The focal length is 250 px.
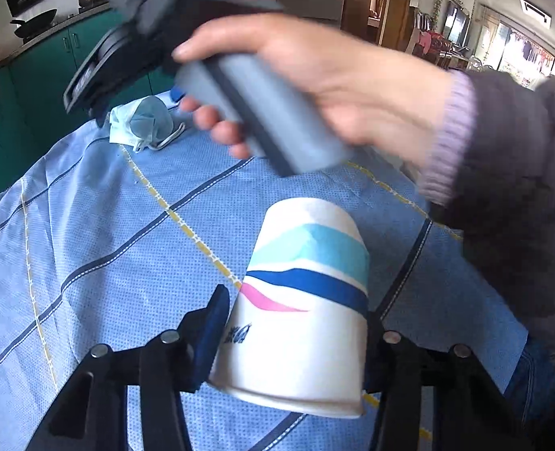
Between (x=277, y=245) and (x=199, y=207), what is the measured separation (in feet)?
0.335

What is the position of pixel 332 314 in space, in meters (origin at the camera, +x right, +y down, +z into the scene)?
(0.020, 0.032, 0.083)

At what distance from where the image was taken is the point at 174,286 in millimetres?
148

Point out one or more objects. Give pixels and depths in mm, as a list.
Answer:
- blue checked tablecloth (88, 251): 152 mm
- mask (145, 120): 217 mm
- upside-down white paper cup (310, 251): 101 mm

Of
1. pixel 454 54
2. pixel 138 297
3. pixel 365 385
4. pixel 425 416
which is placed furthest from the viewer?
pixel 454 54

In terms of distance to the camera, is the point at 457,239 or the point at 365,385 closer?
the point at 365,385

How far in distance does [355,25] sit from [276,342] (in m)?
5.220

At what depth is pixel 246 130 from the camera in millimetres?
123

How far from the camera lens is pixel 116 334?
4.85 inches

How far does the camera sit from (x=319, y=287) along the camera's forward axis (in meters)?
0.089

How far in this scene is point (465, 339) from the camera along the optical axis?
0.405 feet

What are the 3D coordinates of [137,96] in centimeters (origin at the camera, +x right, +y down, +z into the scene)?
(-89.5, -82.7, 124.1)

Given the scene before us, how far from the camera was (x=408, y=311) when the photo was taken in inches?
5.55

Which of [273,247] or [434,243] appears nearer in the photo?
[273,247]

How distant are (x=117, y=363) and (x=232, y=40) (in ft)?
0.467

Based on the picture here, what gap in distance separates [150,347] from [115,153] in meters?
0.250

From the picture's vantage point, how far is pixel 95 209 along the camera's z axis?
0.578 feet

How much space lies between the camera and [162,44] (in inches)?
3.95
